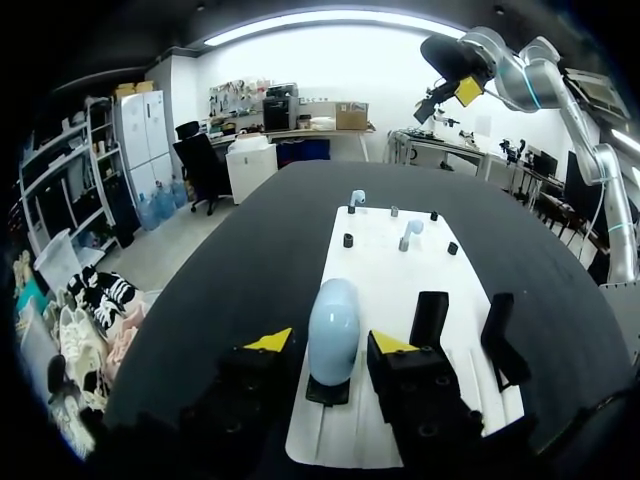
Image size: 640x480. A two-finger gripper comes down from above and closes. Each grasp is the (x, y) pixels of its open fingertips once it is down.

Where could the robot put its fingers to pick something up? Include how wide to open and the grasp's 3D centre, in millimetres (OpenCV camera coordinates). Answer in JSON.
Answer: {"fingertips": [[386, 245], [429, 239]], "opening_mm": 55, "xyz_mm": [80, -10, 217]}

